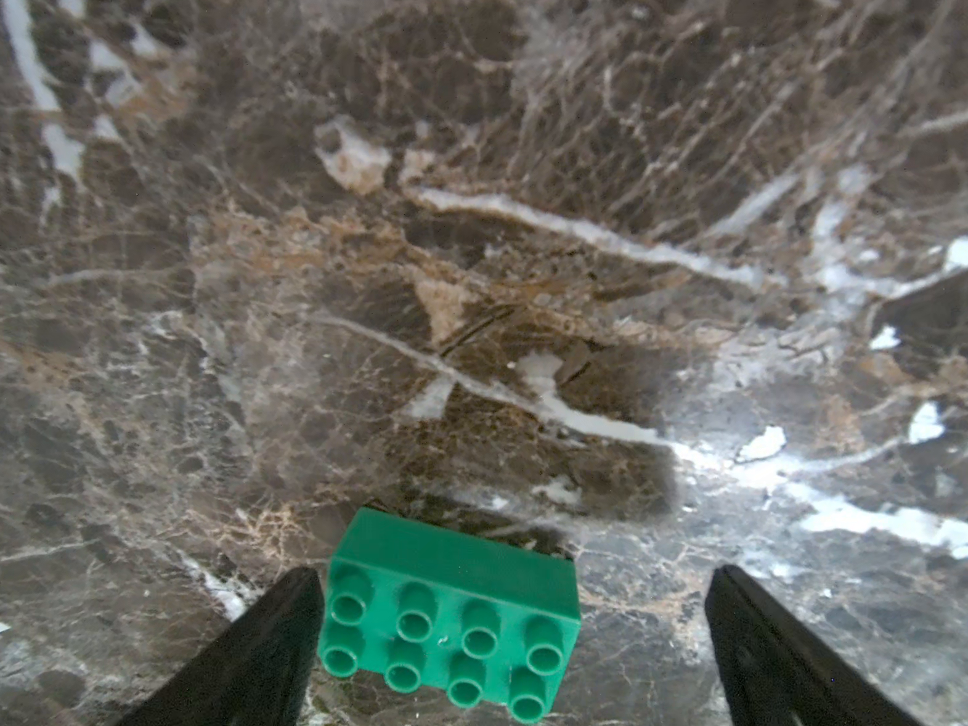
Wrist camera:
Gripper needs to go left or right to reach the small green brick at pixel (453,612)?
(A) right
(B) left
B
